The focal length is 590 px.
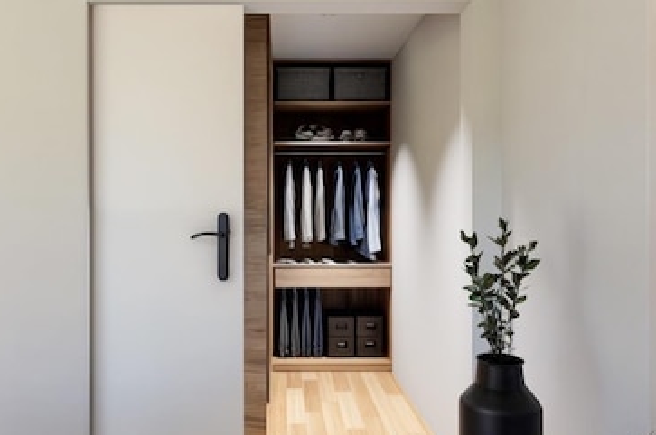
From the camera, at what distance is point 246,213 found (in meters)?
2.60

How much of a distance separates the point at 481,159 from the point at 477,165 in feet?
0.08

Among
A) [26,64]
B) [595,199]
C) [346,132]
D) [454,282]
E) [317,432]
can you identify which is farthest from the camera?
[346,132]

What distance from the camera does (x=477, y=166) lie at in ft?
7.68

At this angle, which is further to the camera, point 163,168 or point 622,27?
point 163,168

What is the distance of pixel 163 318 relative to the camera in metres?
2.30

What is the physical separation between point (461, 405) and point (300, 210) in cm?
333

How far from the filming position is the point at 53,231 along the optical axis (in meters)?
2.21

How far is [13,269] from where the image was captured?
220 cm

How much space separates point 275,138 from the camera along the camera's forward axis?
4.69 m

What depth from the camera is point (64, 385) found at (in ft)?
7.30

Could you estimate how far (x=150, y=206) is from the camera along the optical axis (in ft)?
7.50

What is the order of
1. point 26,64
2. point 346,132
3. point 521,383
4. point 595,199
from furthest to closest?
point 346,132 → point 26,64 → point 595,199 → point 521,383

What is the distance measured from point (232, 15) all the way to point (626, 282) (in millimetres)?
1658

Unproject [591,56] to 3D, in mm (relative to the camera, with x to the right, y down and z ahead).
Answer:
(704, -434, 1650)

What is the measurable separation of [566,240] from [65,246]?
1.76m

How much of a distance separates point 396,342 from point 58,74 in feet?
9.61

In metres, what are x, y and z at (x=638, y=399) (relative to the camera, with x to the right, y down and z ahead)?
(0.72, 0.42, 1.45)

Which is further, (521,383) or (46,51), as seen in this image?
(46,51)

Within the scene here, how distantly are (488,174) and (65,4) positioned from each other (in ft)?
5.77

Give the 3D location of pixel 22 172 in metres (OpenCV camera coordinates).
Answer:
(-1.18, -0.17, 2.19)

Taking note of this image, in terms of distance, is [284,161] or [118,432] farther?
[284,161]

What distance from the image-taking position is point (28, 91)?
7.19ft
